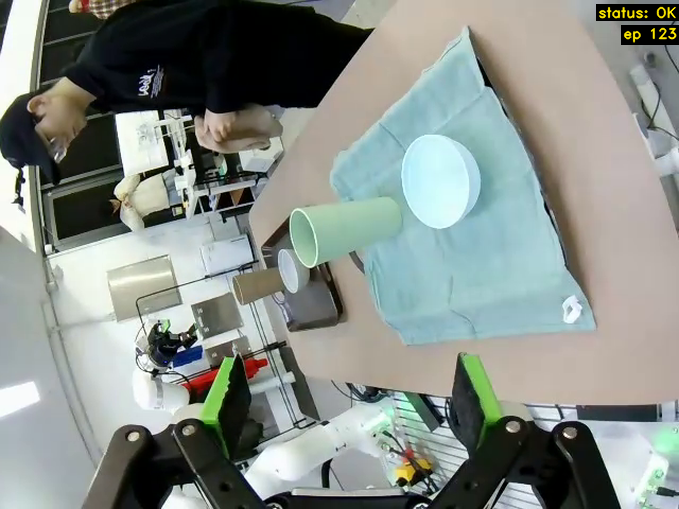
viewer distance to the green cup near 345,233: 53.9 cm
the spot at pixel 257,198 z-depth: 117.0 cm
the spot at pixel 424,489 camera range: 96.4 cm
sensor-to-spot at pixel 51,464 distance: 243.4 cm
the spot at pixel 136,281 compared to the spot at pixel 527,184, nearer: The spot at pixel 527,184
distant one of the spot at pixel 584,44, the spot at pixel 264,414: The spot at pixel 264,414
